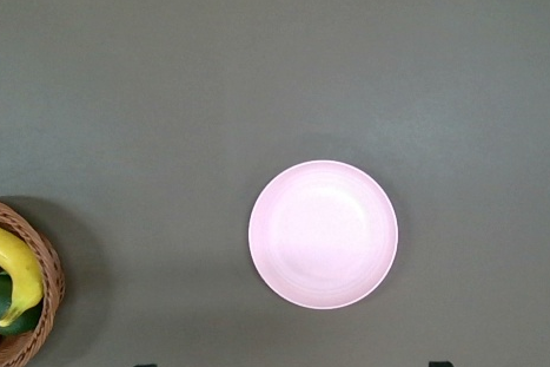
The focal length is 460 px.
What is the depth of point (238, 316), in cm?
63.0
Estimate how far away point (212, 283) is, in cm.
62.9
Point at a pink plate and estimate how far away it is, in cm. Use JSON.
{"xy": [324, 234], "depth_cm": 61.9}
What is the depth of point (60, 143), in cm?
62.6
